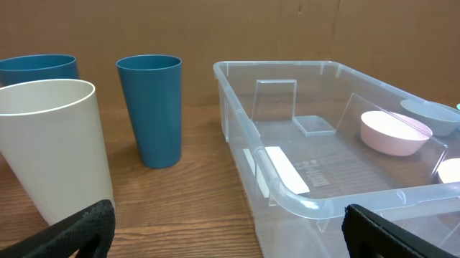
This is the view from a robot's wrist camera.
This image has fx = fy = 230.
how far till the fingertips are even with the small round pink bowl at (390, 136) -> Approx. 10.1 inches.
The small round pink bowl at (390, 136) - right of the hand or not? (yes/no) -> Yes.
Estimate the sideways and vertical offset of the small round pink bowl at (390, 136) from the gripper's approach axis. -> 10.1 inches right; 4.0 inches down.
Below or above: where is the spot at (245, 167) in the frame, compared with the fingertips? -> Above.
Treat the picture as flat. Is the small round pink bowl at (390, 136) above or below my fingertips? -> Above.
